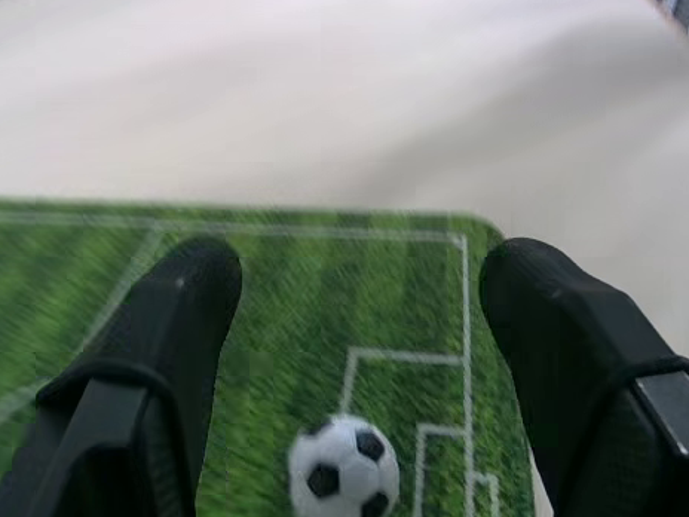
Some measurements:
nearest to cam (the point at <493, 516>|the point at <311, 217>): The point at <493, 516>
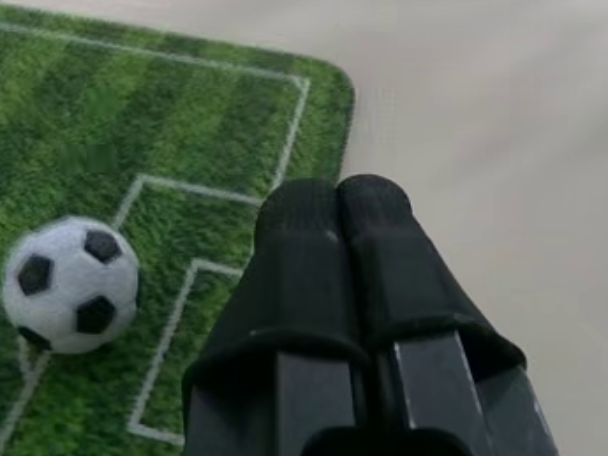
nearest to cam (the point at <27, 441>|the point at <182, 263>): The point at <27, 441>
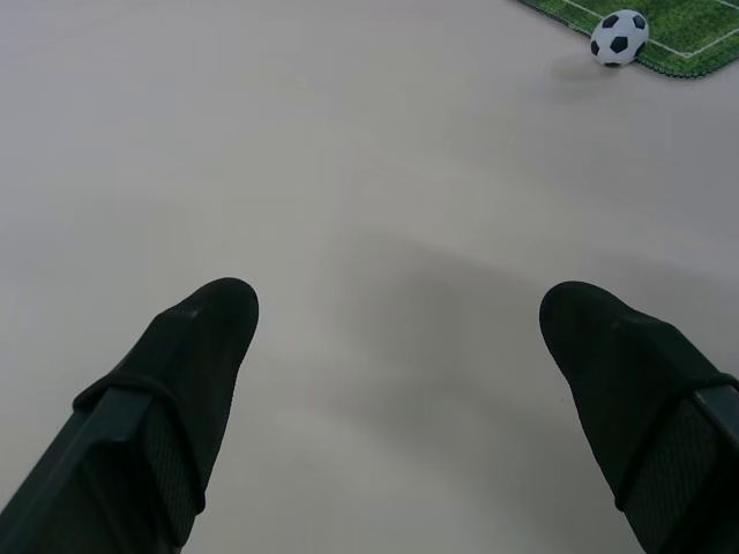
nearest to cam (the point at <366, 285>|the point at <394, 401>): The point at <394, 401>
